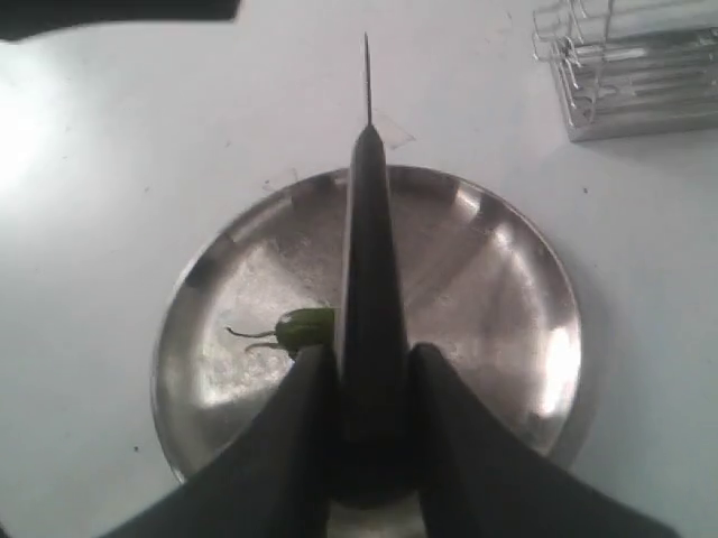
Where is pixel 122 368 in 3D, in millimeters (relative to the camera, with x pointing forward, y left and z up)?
(371, 157, -82)

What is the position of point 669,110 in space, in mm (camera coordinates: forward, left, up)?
(431, -240, 104)

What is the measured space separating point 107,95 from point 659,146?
49.6cm

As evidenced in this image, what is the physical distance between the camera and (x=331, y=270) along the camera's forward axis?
15.24 inches

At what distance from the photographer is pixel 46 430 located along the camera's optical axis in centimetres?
35.4

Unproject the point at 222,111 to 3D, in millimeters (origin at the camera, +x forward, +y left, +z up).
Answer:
(512, 125, 124)

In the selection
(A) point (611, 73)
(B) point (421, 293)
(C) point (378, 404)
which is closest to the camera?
(C) point (378, 404)

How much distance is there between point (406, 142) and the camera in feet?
1.50

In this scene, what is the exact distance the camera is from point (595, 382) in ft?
1.07

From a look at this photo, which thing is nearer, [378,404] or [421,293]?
[378,404]

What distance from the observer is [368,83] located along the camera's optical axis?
0.50 meters

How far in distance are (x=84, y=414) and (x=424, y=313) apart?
0.746 feet

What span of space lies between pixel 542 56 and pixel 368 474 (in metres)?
0.47

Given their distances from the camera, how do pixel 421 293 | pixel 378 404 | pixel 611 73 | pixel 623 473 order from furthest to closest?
pixel 611 73 > pixel 421 293 > pixel 623 473 > pixel 378 404

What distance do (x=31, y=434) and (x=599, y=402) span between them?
0.35 meters

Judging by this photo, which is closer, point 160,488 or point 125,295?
point 160,488

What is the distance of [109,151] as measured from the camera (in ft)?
1.64

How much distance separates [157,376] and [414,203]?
0.21m

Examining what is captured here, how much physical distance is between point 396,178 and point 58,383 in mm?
271

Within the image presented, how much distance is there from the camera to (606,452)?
0.995 ft

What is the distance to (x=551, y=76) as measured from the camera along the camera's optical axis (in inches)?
18.85

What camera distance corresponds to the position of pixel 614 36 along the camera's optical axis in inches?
19.41

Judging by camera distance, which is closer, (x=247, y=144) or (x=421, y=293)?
(x=421, y=293)
